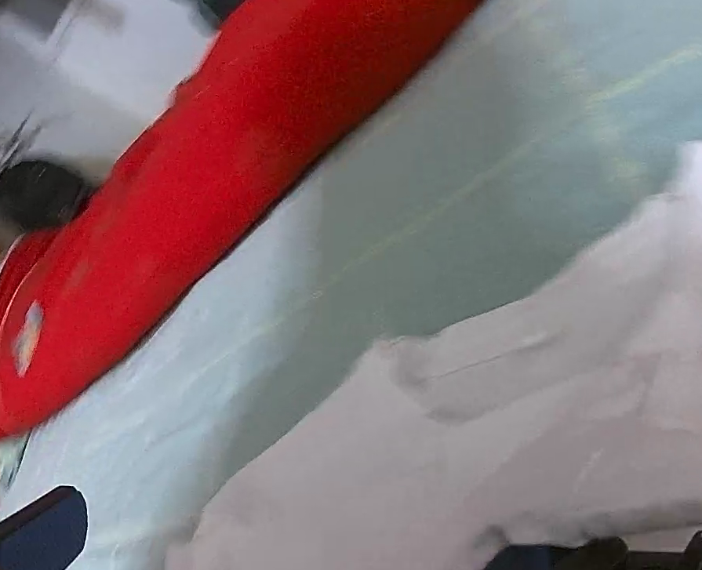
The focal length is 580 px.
Which object, the spot at <458, 435> or the spot at <477, 314>, has more distance to the camera? Format: JSON
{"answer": "spot at <477, 314>"}
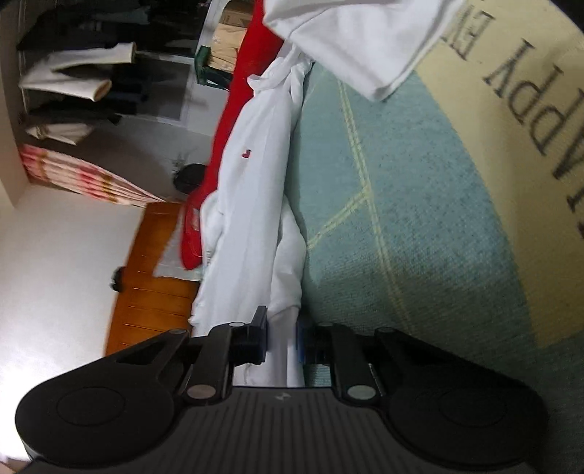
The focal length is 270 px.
Which object, the spot at <178, 156> or the spot at <133, 55>, has more distance to the camera? Format: JSON
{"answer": "spot at <178, 156>"}
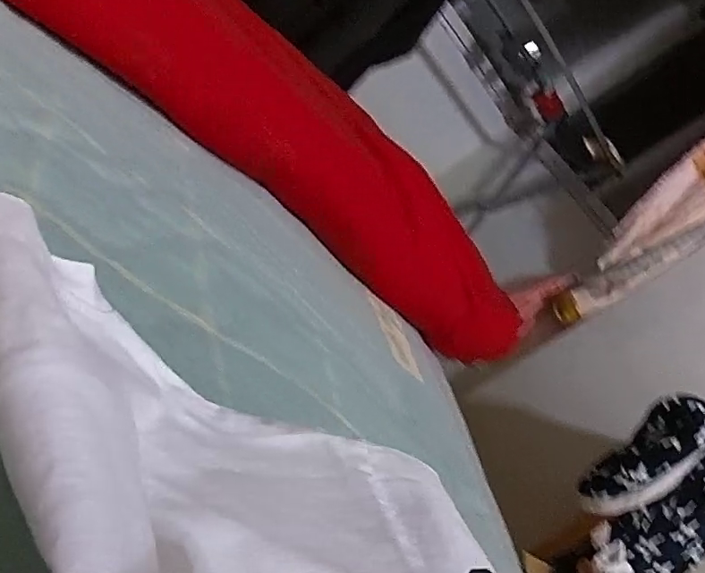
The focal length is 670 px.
Which object, the spot at <643, 555> or the spot at <441, 427>, has more distance to the camera? Format: JSON
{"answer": "spot at <643, 555>"}
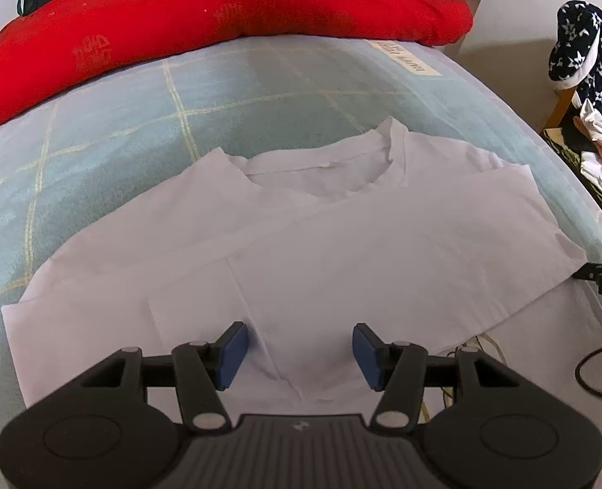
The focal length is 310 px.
Which object, the spot at <66, 408> or the spot at <319, 194>, has more distance to the camera? Format: JSON
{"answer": "spot at <319, 194>"}
